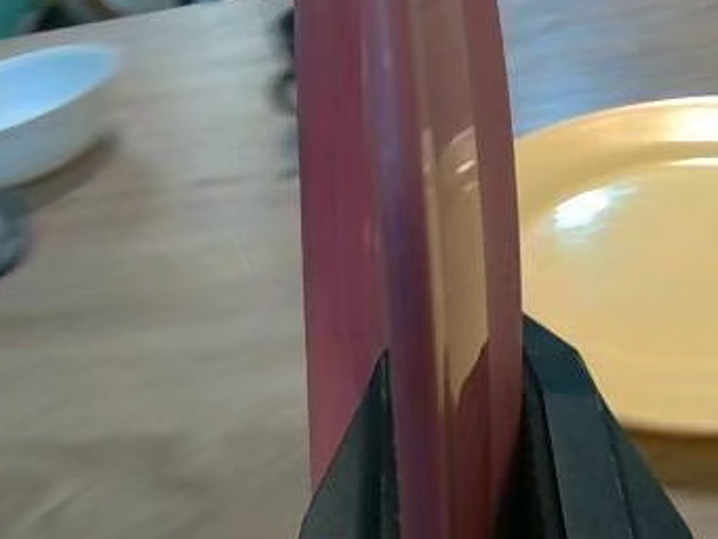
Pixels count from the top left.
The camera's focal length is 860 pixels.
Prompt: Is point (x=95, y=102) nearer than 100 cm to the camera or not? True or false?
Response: True

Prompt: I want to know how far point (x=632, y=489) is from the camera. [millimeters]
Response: Maybe 76 mm.

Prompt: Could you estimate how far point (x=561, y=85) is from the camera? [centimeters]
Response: I'd estimate 46.2 cm.

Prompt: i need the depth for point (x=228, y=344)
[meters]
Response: The depth is 0.340 m.

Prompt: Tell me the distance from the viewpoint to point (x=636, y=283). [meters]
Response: About 0.304 m from the camera.

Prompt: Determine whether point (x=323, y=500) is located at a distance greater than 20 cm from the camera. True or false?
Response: False

